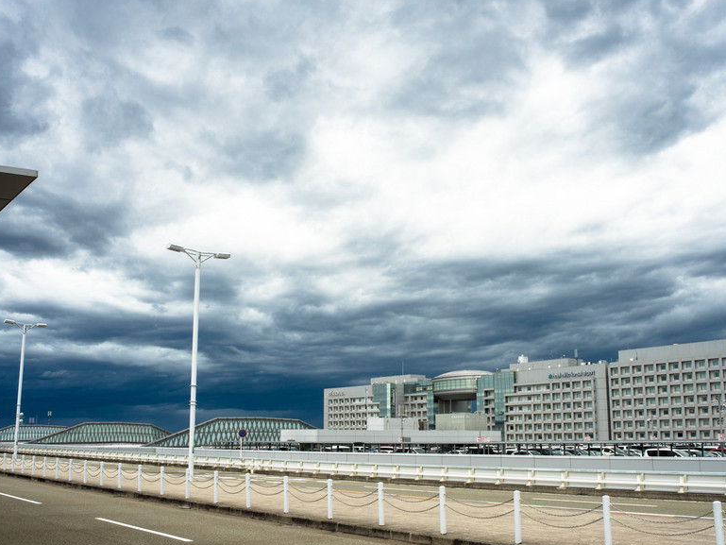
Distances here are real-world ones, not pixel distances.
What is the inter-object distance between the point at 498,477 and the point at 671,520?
49.8 ft

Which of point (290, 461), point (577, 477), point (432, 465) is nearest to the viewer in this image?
point (577, 477)

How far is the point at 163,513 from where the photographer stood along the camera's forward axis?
19.5 m

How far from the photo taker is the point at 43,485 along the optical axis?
103 feet

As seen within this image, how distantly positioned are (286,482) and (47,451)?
6575cm

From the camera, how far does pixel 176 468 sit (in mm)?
50357

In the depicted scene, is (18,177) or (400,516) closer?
(18,177)

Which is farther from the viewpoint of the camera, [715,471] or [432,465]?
[432,465]

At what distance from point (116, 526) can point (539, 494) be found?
55.8ft

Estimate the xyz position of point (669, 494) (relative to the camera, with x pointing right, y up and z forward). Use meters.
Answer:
(11.22, -8.12, 24.76)

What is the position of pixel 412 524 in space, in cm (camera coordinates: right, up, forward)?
(110, -567, 1518)

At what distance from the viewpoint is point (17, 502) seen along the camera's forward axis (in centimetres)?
2191

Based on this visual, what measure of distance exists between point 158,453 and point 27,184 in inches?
2084

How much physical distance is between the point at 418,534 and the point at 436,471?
2065 cm

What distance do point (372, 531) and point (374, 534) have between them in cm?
8

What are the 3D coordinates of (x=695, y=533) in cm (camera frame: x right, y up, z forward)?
(649, -510, 1321)

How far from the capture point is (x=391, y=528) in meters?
14.6

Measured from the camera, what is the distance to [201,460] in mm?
50655

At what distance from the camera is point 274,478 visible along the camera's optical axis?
3643 centimetres

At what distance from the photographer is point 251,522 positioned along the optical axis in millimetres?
17502

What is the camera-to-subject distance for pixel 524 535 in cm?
1340

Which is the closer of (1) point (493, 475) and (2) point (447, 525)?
(2) point (447, 525)

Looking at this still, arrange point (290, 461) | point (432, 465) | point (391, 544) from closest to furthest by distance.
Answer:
point (391, 544), point (432, 465), point (290, 461)
